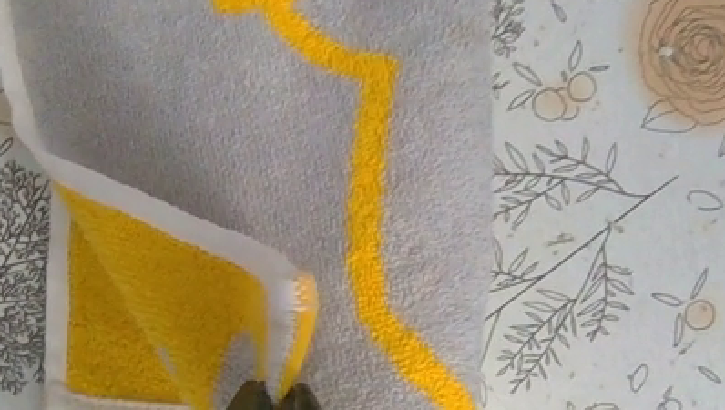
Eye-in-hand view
The depth of point (166, 41) is 19.8 cm.
The depth of point (561, 44) is 23.3 cm.
The depth of point (204, 307) is 16.2 cm.
The depth of point (554, 383) is 23.3 cm.
The depth of point (91, 350) is 20.8 cm.
The depth of point (439, 268) is 17.9 cm.
